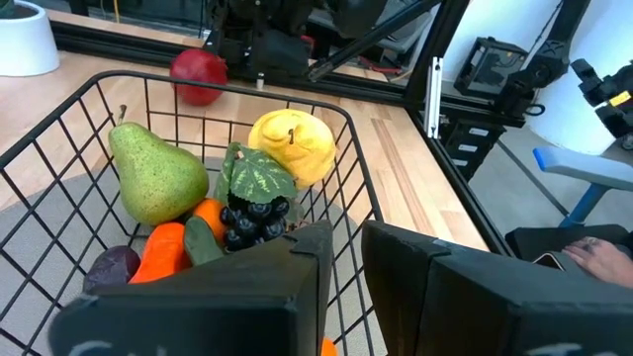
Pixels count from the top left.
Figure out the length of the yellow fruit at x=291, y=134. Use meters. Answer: Looks like 0.074 metres.
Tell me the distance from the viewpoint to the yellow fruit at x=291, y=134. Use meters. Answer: I'd say 0.258 metres.
